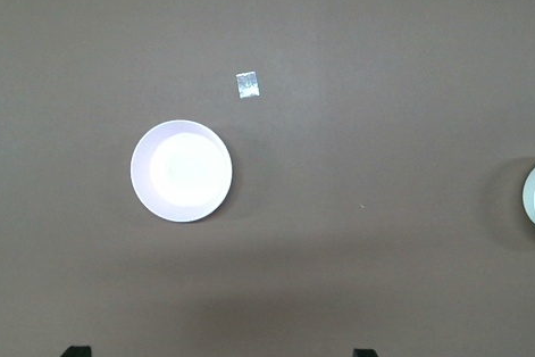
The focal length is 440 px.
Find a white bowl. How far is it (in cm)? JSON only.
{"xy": [182, 162], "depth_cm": 55.6}
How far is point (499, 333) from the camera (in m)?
0.57
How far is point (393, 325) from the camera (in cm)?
57.1
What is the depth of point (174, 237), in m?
0.57
